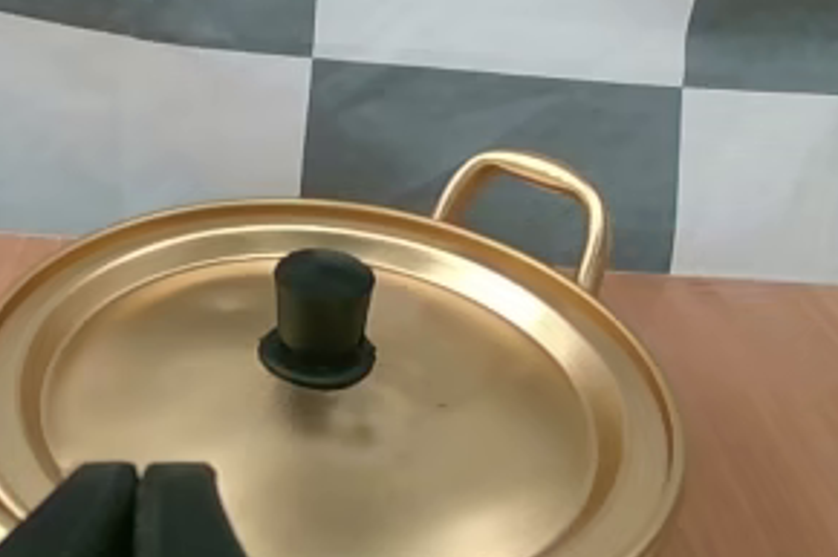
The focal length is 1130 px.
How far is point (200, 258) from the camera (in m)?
0.328
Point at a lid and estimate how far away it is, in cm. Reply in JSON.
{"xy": [434, 431], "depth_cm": 25.4}
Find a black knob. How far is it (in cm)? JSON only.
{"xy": [319, 350], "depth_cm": 26.4}
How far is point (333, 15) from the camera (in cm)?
44.6
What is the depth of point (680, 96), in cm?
46.5
